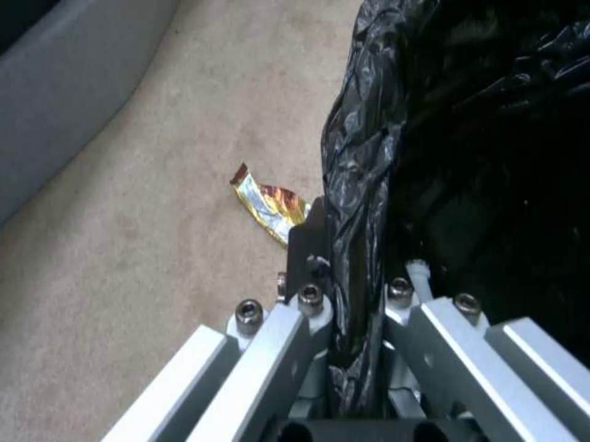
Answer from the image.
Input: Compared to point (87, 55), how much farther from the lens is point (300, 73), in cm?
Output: about 14.4 cm
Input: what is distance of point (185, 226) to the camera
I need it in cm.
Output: about 49.9 cm
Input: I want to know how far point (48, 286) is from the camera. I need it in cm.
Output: about 44.8 cm
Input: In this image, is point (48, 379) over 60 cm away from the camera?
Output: no
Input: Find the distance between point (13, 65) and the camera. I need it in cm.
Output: about 46.5 cm
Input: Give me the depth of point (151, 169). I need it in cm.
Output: about 57.3 cm
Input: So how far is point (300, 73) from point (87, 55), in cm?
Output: about 44.1 cm
